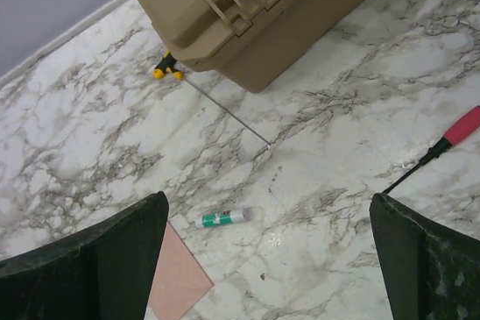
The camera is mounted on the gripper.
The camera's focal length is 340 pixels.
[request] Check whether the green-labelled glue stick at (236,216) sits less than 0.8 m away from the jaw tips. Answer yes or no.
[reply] Yes
